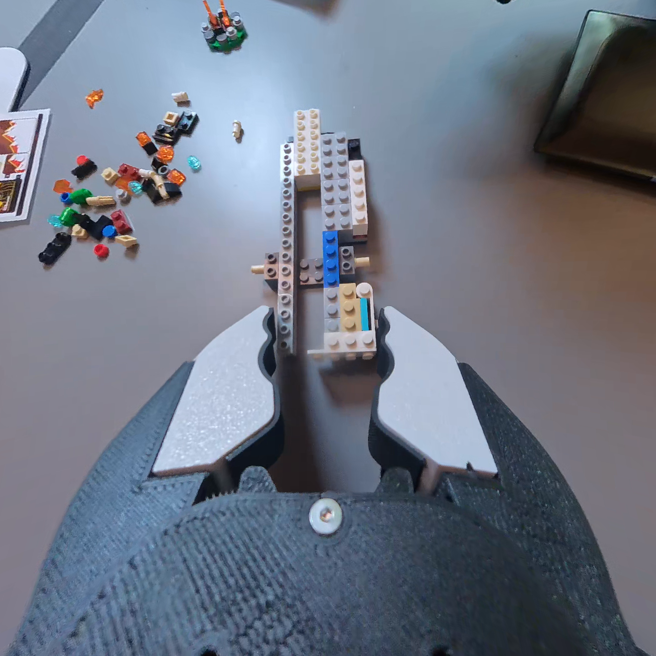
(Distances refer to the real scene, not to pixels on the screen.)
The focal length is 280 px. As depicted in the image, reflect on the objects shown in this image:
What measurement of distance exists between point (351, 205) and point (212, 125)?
12.6cm

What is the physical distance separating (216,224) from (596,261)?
0.214m

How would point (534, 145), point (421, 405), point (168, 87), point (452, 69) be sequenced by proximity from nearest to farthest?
point (421, 405), point (534, 145), point (452, 69), point (168, 87)

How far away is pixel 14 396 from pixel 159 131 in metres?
0.190

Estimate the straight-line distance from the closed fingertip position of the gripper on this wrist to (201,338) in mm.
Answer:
74

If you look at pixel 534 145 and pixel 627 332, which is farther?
pixel 534 145

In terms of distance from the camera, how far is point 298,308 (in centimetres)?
15.4

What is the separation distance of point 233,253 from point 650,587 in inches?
9.63

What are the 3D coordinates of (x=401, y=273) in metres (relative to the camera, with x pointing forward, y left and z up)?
(0.153, -0.041, 0.031)

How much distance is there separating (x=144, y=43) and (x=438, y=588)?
0.363 m

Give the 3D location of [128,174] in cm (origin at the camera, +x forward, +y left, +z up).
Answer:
(18.6, 13.5, 10.4)

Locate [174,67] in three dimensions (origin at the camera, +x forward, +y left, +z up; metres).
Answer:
(0.212, 0.118, 0.200)

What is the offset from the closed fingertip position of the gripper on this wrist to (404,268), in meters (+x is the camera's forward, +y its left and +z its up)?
(0.010, -0.043, 0.024)

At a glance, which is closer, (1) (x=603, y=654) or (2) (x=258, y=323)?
(1) (x=603, y=654)

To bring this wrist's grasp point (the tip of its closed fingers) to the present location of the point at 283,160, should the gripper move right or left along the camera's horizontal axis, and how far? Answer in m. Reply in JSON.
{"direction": "left", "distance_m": 0.026}

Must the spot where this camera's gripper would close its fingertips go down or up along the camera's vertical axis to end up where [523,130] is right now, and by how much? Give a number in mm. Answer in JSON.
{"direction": "up", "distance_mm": 111}

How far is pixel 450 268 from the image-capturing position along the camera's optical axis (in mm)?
151

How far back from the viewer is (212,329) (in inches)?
6.15

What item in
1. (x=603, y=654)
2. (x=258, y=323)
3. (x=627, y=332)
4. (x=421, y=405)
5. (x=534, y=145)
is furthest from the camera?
(x=534, y=145)

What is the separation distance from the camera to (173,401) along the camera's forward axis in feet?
0.252

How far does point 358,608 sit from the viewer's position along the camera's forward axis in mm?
40

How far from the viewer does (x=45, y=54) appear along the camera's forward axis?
0.755ft

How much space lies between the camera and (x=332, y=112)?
0.186m

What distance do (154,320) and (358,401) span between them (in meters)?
0.126

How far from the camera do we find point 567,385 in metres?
0.131

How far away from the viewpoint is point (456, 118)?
0.175 m

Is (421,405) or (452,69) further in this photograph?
(452,69)
